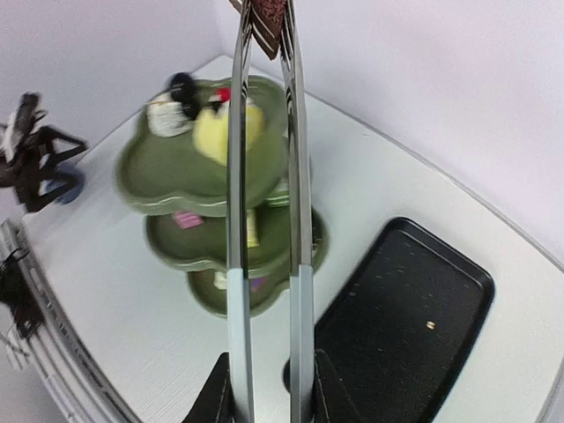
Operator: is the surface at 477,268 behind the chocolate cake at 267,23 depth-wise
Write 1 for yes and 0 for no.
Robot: 1
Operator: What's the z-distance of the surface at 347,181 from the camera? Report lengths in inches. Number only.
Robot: 22.0
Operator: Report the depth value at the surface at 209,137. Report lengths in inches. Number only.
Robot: 10.4
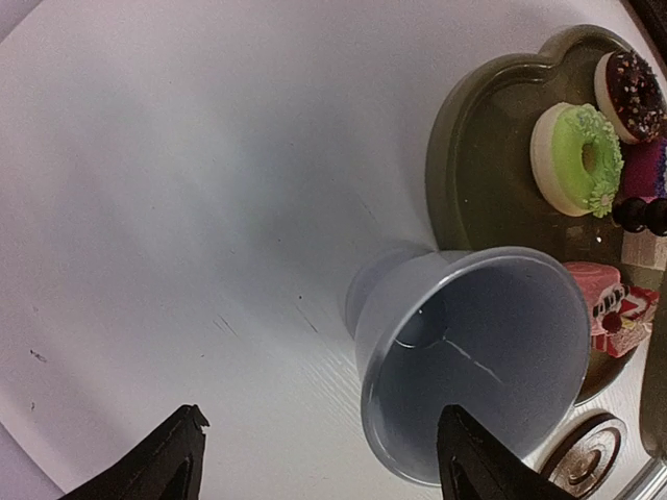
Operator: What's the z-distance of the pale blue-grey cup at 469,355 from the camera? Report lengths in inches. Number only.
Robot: 6.2
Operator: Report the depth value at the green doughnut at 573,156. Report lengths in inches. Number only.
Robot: 6.3
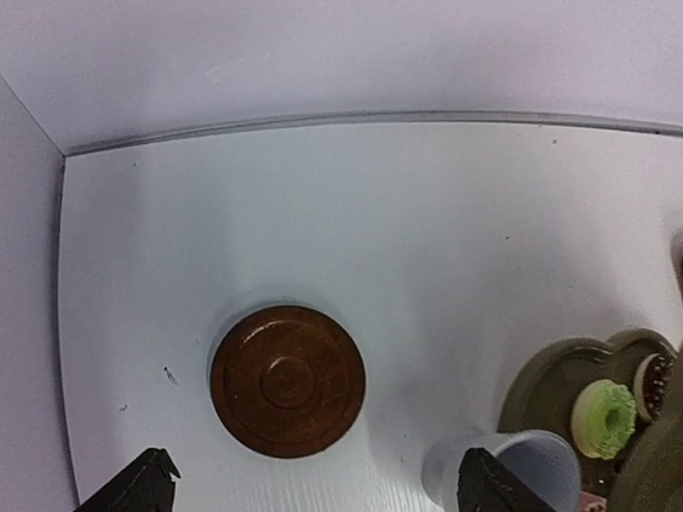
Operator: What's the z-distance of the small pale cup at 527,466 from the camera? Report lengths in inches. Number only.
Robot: 9.0
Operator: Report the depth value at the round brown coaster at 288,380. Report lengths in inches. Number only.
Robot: 11.1
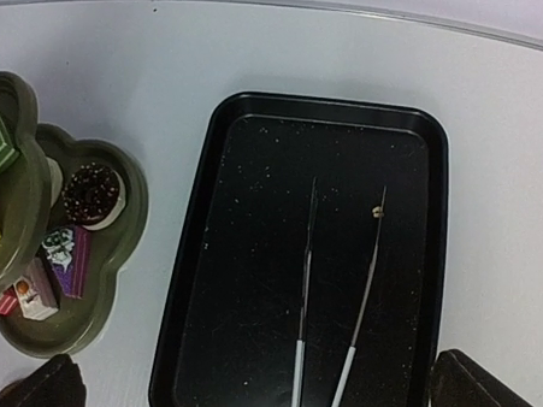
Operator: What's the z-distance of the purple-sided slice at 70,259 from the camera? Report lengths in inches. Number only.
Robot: 14.5
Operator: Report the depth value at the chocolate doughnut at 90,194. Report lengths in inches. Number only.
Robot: 15.4
